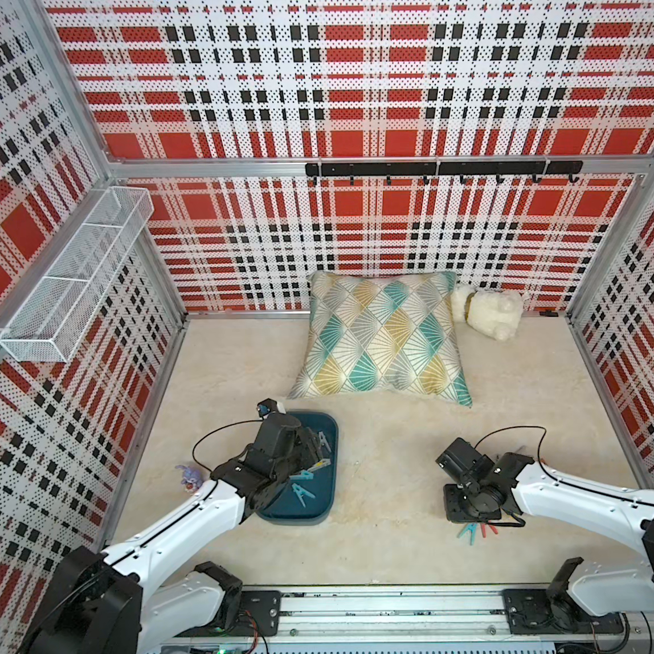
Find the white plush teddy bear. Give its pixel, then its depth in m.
(486, 315), 1.129 m
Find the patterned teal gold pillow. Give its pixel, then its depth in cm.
(368, 335), 96.4 cm
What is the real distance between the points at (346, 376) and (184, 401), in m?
0.44
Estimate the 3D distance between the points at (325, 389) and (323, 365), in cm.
5.6
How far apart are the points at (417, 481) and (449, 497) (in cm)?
14.1
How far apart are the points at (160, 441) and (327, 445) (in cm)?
39.5
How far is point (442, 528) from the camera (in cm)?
84.0
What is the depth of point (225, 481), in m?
0.59
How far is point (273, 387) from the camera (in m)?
1.08
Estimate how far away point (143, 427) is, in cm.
105.2
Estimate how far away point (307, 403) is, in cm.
105.1
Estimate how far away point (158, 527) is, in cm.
49.0
